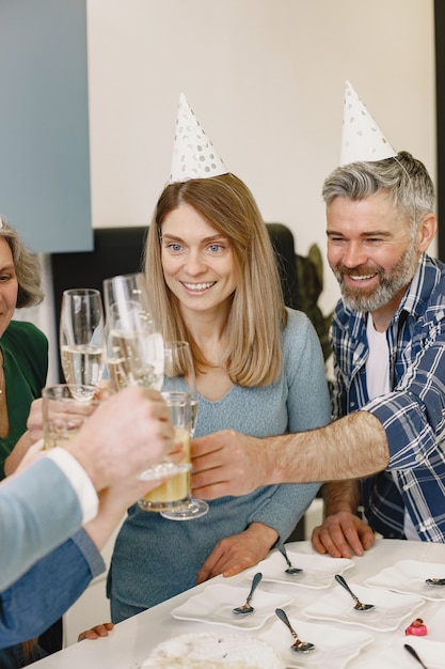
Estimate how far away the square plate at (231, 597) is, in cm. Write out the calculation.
Edges: (172, 615), (291, 599)
Physical span across the view: about 20.3 cm
Apparent span = sqrt((291 - 172)^2 + (615 - 599)^2) = 120 px
Focal length: about 920 px
Depth = focal length * physical span / apparent span = 920 * 20.3 / 120 = 155.6 cm
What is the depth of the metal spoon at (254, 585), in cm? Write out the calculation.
Edges: (261, 572), (235, 614)
Physical span across the view: about 8.2 cm
Apparent span = sqrt((261 - 235)^2 + (614 - 572)^2) = 49 px
Depth = focal length * physical span / apparent span = 920 * 8.2 / 49 = 154.0 cm
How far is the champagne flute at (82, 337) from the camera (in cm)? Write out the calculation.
Edges: (82, 289), (82, 399)
Physical span across the view: about 16.9 cm
Apparent span = 399 - 289 = 110 px
Depth = focal length * physical span / apparent span = 920 * 16.9 / 110 = 141.3 cm
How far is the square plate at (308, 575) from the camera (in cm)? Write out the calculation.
Edges: (253, 573), (353, 562)
Physical span across the view: about 19.1 cm
Apparent span = sqrt((353 - 253)^2 + (573 - 562)^2) = 101 px
Depth = focal length * physical span / apparent span = 920 * 19.1 / 101 = 174.0 cm
